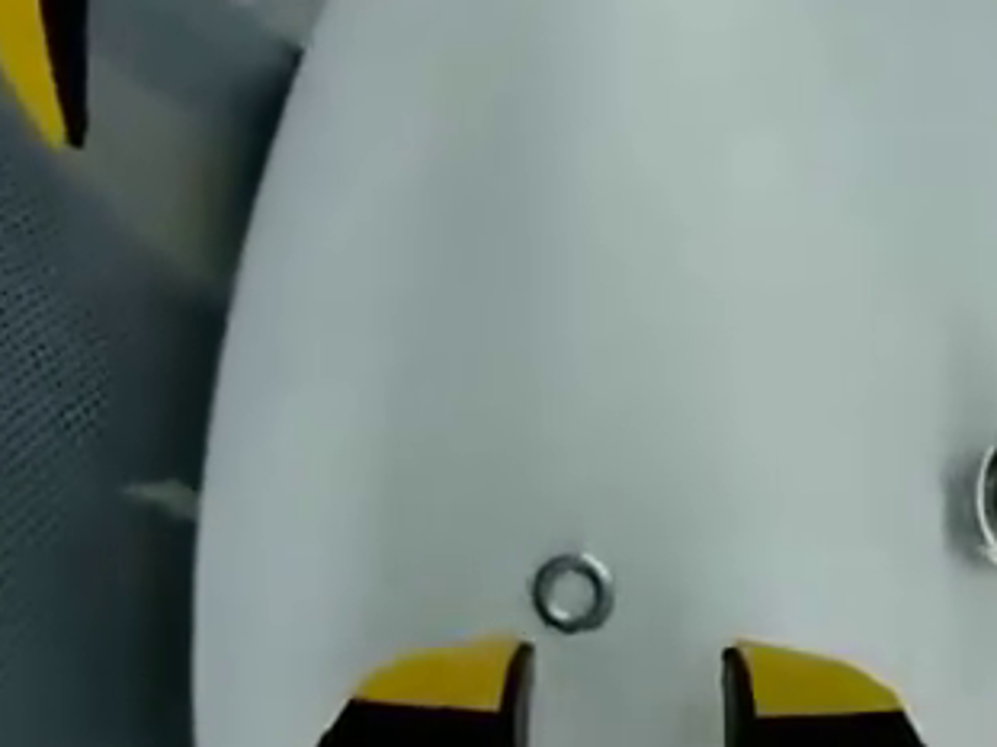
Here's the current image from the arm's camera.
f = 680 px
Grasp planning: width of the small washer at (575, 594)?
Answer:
2.0 centimeters
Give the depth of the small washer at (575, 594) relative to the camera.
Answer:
15.3 centimeters
